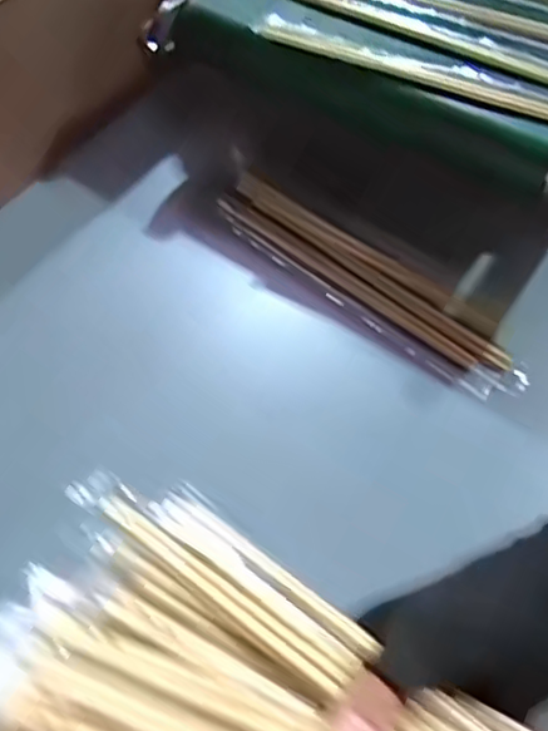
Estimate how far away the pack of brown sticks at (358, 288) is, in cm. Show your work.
Opposite edges: (224, 191), (527, 384)
True size ≈ 26.1 cm
Size in pixels = √((527 − 224)² + (384 − 191)²) = 359 px
Focal length ≈ 750 px
Distance from the camera = focal length × true size / size in pixels = 750 × 26.1 / 359 = 54.5 cm
